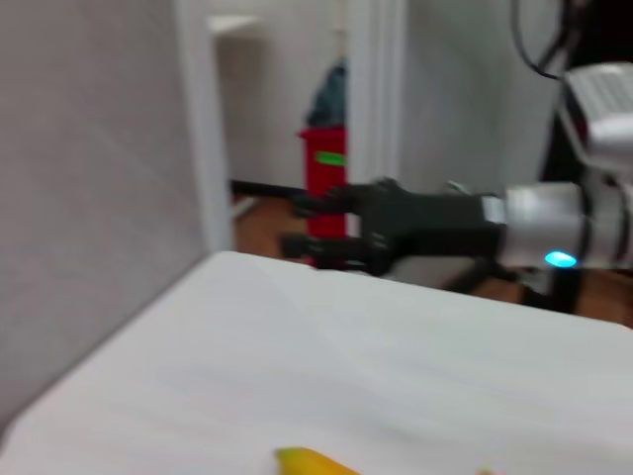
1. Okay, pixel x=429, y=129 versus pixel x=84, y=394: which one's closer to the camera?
Pixel x=84, y=394.
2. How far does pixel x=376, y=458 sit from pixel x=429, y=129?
111.2 cm.
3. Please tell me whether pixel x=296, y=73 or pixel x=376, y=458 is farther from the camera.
Pixel x=296, y=73.
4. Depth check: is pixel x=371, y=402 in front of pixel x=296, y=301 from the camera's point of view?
Yes.
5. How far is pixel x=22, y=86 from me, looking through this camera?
56.6 cm.
